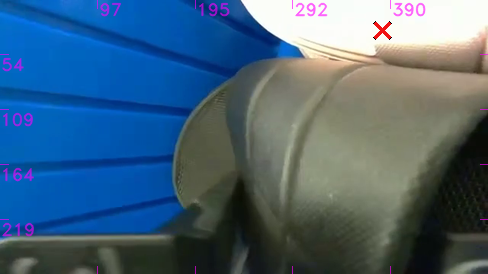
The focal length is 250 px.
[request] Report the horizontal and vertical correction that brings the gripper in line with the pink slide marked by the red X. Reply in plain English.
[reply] Pointing the fingers straight at the pink slide marked by the red X calls for a shift of 0.044 m right and 0.063 m up.
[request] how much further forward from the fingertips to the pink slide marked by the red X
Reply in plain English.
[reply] The forward distance from the fingertips along the gripper's axis to the pink slide marked by the red X is 0.011 m.
